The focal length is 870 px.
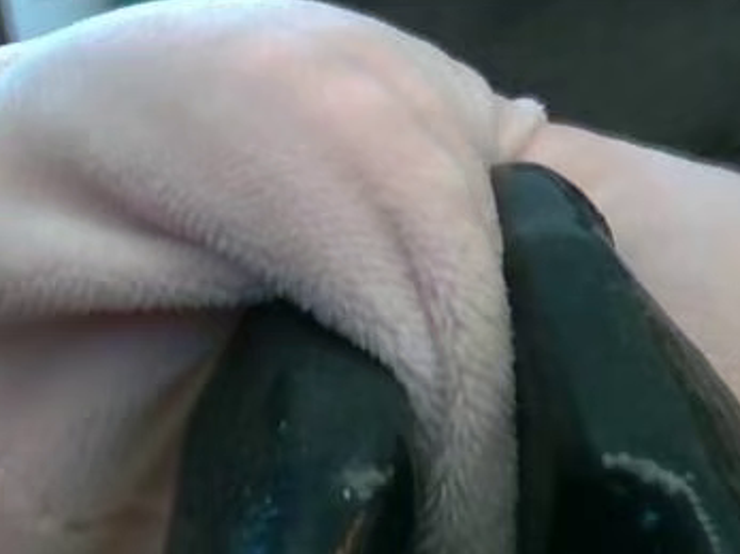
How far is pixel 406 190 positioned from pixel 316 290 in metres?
0.011

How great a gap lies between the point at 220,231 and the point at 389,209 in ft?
0.042

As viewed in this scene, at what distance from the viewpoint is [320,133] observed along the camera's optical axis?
0.066 meters

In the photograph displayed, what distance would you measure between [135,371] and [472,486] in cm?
2.8

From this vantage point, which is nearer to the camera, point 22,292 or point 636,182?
point 22,292

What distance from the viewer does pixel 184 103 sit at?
0.221 ft

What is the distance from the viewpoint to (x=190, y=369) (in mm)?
69

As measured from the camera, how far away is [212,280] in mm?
65

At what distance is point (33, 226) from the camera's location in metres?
0.068

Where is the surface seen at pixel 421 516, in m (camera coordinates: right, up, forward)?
(0.003, -0.017, 0.063)

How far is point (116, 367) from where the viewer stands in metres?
0.070

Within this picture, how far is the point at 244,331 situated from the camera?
6.7cm

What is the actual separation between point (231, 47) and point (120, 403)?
3.1 cm

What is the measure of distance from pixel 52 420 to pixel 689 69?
35.13 inches

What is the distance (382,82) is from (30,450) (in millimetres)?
44

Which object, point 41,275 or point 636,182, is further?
point 636,182

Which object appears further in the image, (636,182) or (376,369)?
(636,182)

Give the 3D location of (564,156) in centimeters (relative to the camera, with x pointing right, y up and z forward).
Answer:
(2.4, 1.6, 11.0)

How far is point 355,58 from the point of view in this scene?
0.241ft

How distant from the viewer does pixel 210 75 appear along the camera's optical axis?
69 mm

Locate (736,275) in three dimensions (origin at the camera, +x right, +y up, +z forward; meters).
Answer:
(0.037, 0.000, 0.092)
